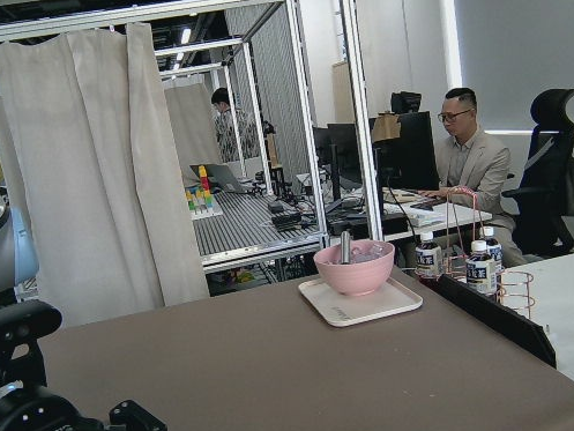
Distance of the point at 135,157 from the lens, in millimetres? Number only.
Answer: 1918
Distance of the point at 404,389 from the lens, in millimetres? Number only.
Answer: 865
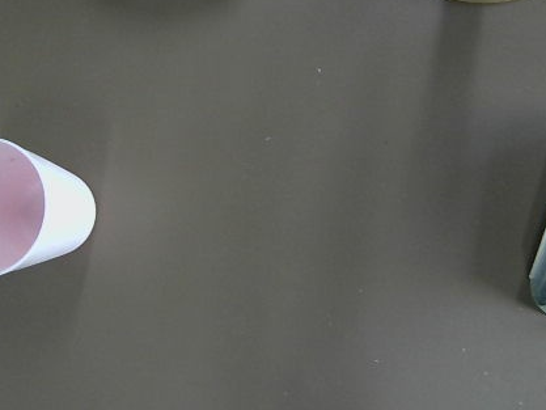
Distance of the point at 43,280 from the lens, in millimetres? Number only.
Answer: 419
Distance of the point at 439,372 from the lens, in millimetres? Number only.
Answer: 375
